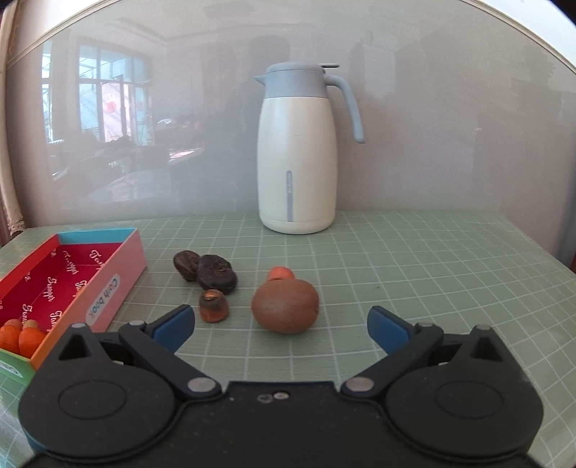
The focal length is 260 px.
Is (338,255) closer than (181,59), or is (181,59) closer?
(338,255)

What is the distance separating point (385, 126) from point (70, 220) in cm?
78.2

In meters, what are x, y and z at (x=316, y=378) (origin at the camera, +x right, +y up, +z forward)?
(0.027, -0.104, 0.191)

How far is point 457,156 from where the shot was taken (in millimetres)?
473

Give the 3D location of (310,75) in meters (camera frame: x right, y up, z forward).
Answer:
(0.040, 0.242, 0.327)

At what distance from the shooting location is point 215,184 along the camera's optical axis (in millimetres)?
516

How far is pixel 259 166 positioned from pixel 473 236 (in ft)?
1.304

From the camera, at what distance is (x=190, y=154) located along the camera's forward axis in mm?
489

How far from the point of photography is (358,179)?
20.00 inches

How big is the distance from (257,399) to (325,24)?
557 millimetres

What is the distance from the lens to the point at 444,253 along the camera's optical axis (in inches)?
13.92

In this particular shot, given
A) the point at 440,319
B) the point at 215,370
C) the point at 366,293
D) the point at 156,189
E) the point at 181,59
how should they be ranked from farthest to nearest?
the point at 156,189 → the point at 181,59 → the point at 366,293 → the point at 440,319 → the point at 215,370

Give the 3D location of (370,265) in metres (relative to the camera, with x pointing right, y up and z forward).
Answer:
(0.114, -0.027, 0.335)

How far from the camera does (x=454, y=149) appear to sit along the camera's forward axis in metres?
0.466

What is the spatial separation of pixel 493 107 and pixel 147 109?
764mm

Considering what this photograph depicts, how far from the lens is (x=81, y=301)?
189mm

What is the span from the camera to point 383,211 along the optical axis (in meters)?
0.499

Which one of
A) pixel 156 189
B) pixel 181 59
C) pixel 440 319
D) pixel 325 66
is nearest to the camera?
pixel 440 319

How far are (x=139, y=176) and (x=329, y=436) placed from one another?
59.0cm

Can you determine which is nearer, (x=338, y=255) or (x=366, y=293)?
(x=366, y=293)

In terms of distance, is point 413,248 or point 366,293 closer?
point 366,293

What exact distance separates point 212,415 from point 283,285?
18.5cm

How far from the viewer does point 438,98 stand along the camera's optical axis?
1.388 feet
